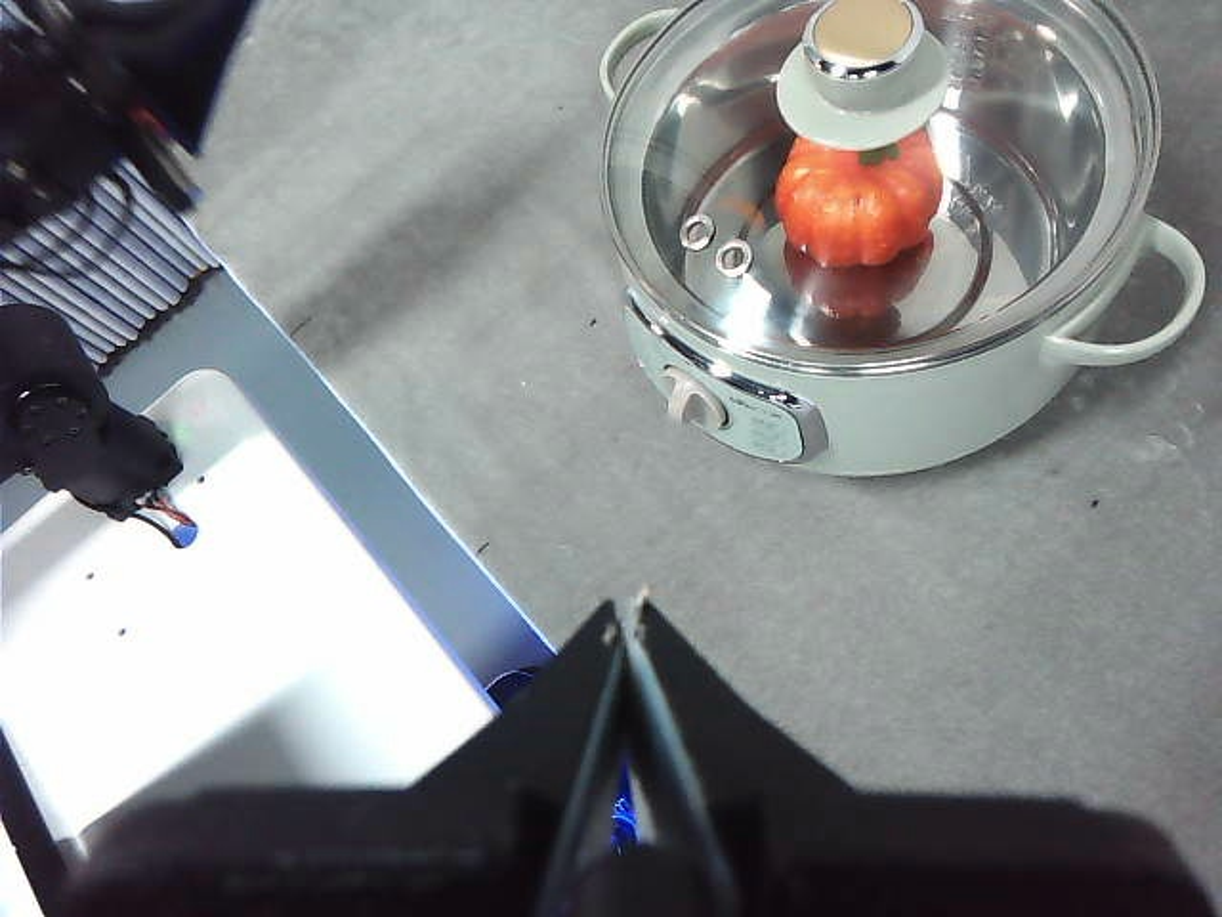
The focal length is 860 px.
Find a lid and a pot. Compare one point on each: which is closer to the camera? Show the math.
Lid: pixel (993, 172), depth ≈ 45.4 cm
Pot: pixel (898, 409), depth ≈ 37.2 cm
Comparison: 37.2 < 45.4
Closer: pot
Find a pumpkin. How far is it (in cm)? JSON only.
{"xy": [860, 201], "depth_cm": 41.7}
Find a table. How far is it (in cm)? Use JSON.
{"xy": [461, 287], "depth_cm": 58.1}
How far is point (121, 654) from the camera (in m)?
0.533
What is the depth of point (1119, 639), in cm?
41.3
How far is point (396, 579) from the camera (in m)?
0.514
